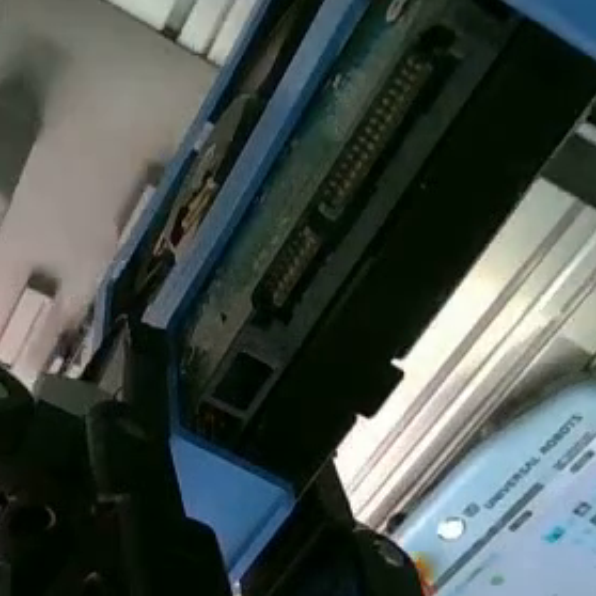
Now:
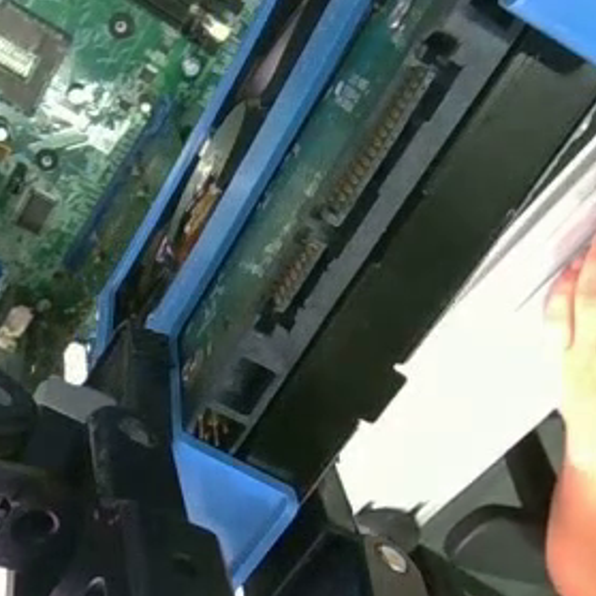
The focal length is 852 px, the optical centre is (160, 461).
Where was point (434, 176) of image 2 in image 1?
moved
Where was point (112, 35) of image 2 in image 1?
out of view
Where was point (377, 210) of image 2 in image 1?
moved
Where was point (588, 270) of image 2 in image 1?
out of view
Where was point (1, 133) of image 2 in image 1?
out of view
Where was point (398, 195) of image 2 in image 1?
moved
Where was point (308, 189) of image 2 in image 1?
moved
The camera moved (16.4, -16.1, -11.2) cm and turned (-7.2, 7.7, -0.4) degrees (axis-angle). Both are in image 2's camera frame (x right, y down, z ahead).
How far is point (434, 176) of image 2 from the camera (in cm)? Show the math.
Same point in image 1: it moved, so can't triangulate
Depth by eye ≈ 11.1 cm
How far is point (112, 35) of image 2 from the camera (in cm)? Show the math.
Same point in image 1: out of view, so can't triangulate
Depth by eye ≈ 39.6 cm
